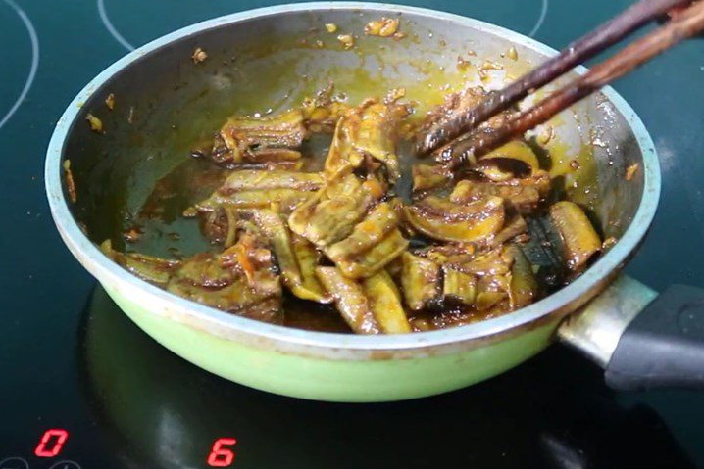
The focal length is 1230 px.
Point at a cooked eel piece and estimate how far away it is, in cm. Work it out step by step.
Position in the image: (216, 277)
Endpoints: (102, 250), (280, 289)
Apparent size = sqrt((280 - 102)^2 + (289 - 250)^2) = 182 px
True size: about 6.0 cm
Depth = focal length * true size / apparent size = 1230 * 6.0 / 182 = 40.5 cm
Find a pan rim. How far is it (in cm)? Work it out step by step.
Position in the image: (343, 339)
Endpoints: (49, 202), (637, 241)
Apparent size = sqrt((637 - 49)^2 + (241 - 202)^2) = 589 px
True size: about 16.8 cm
Depth = focal length * true size / apparent size = 1230 * 16.8 / 589 = 35.1 cm
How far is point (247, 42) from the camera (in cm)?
48.8
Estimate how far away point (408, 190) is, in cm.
46.7
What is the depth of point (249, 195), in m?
0.455
